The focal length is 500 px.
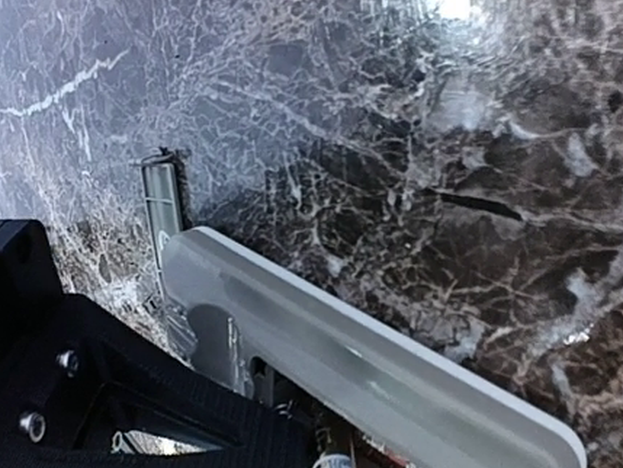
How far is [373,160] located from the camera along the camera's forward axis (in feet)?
0.35

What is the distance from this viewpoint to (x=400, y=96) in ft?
0.32

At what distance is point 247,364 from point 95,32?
0.16 metres

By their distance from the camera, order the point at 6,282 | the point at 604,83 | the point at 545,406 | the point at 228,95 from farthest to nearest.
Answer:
the point at 228,95 > the point at 6,282 > the point at 545,406 > the point at 604,83

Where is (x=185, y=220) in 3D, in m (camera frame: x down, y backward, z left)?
(-0.005, -0.169, 0.044)

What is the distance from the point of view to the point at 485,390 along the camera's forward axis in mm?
90

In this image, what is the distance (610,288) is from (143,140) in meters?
0.16

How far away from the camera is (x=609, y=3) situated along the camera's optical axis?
0.06 metres

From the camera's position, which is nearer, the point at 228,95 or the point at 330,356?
the point at 330,356

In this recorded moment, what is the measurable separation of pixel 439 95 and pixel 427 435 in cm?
6.5

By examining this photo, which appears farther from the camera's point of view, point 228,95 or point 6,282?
point 228,95

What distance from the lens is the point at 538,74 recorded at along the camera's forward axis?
0.250 ft

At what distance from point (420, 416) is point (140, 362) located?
7.1 cm

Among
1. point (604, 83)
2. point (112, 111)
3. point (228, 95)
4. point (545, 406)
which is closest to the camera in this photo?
point (604, 83)

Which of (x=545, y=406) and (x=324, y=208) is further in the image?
(x=324, y=208)

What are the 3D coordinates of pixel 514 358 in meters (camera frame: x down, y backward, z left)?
(0.024, -0.092, -0.041)

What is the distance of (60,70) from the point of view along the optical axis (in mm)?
232

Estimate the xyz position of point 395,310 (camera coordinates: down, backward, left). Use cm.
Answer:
(1.7, -11.2, -1.9)

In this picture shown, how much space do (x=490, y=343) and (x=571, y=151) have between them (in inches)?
1.66

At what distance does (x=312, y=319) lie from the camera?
0.11 meters

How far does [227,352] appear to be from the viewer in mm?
128

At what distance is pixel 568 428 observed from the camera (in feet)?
0.27

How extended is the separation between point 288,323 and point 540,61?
0.07 m
